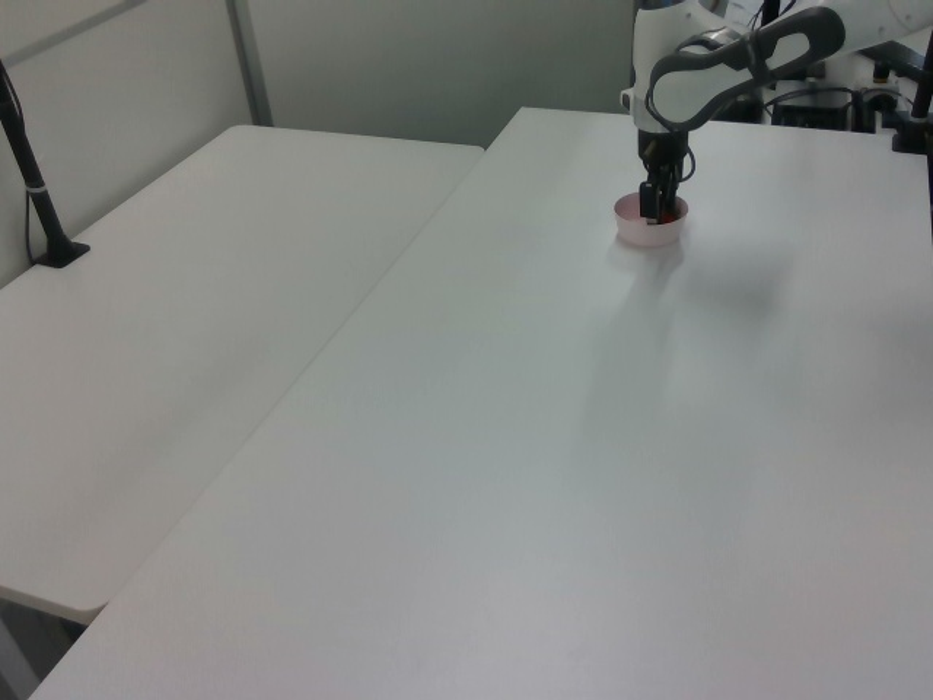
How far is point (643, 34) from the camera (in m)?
1.22
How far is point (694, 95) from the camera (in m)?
1.12
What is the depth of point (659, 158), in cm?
132.2
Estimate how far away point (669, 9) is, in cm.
118.4
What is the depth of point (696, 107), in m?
1.13
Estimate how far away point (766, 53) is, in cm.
105.0
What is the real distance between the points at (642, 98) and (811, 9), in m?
0.30
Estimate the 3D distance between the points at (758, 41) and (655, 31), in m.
0.19
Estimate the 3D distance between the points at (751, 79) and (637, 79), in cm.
22.6
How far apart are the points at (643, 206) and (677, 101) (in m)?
0.24
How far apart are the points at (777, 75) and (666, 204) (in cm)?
40.3
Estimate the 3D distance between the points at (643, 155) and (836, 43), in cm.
36.6
